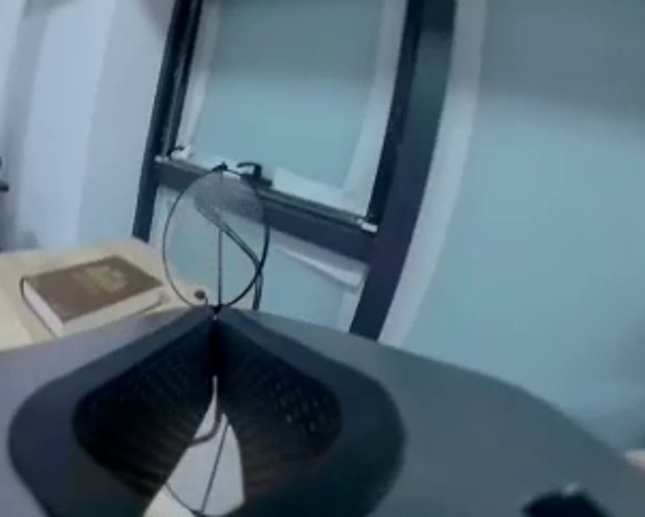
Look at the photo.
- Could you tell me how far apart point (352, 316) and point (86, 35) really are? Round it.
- They're about 51 inches apart.
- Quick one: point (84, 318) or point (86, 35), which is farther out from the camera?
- Point (86, 35), I'd say.
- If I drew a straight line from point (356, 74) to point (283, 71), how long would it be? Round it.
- Looks like 10 inches.
